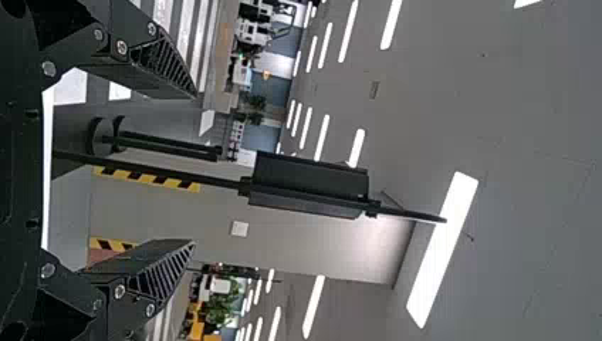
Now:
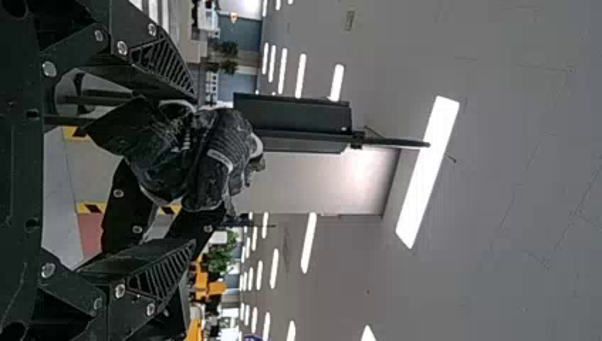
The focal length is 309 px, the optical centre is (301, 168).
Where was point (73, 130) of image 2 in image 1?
[102, 168]
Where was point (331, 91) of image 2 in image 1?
[351, 153]
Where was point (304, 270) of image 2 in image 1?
[305, 335]
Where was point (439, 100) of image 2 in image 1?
[458, 176]
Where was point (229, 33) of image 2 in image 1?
[259, 88]
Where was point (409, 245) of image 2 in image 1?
[420, 323]
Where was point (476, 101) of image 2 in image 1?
[494, 183]
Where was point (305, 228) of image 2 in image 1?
[311, 290]
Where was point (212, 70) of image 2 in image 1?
[239, 120]
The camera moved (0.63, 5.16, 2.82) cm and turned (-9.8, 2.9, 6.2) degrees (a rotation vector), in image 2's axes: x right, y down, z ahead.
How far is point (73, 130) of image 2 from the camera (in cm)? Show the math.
In image 1: (102, 168)
Lens distortion: small
Corrected for the turn = (102, 168) rotated by (9.8, -2.9, -6.2) degrees = (76, 137)
Shift in y = 137 - 130 = 7 px, too small to triangulate
Estimated depth ≈ 207.6 cm
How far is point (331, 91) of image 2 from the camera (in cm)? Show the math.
In image 1: (351, 153)
Lens distortion: small
Corrected for the turn = (351, 153) rotated by (9.8, -2.9, -6.2) degrees = (331, 95)
Shift in y = 95 - 91 = 4 px, too small to triangulate
Estimated depth ≈ 439.3 cm
